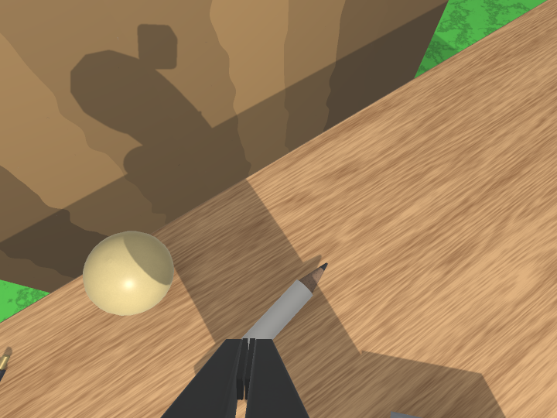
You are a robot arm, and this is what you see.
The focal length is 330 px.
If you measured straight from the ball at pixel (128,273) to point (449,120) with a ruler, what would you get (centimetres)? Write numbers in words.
thirty-five centimetres
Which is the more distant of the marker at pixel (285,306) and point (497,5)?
point (497,5)
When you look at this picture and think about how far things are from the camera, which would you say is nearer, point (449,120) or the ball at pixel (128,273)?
the ball at pixel (128,273)
